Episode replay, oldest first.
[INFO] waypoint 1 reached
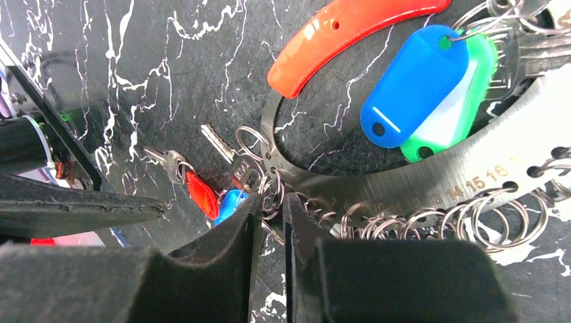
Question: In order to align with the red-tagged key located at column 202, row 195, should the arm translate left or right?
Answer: left

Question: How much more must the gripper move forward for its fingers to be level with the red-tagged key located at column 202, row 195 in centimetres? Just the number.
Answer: 2.6

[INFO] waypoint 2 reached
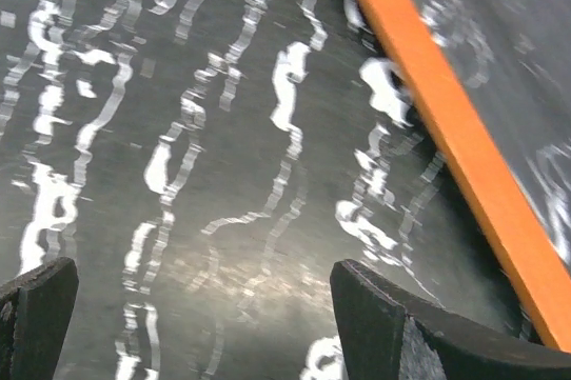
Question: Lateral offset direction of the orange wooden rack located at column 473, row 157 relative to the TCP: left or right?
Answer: right

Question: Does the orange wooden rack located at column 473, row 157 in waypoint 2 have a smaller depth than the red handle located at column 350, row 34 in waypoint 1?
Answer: Nope

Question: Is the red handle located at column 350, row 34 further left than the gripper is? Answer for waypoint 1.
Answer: Nope

